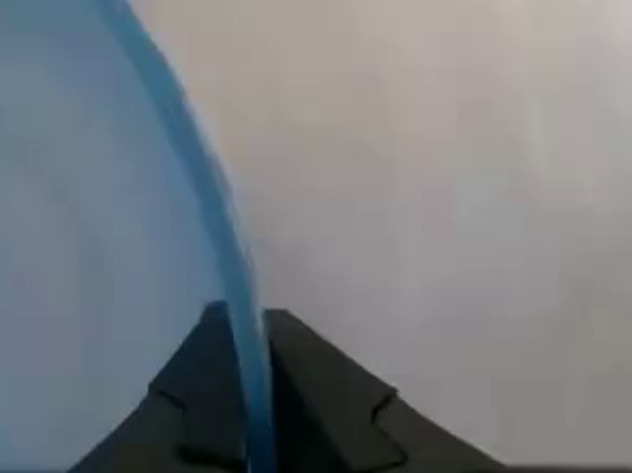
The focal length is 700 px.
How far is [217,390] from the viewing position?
0.07 m

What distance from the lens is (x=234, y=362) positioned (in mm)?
83

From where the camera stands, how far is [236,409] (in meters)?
0.07

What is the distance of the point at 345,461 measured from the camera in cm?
6.3

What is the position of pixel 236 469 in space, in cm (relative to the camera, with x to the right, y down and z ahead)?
(-0.7, 2.0, 6.0)

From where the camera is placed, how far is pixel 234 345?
0.289 feet

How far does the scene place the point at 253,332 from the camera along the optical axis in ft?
0.31

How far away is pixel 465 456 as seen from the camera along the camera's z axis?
0.218 ft

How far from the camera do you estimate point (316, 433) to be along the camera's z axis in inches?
2.78

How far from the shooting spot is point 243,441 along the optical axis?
6.6 cm
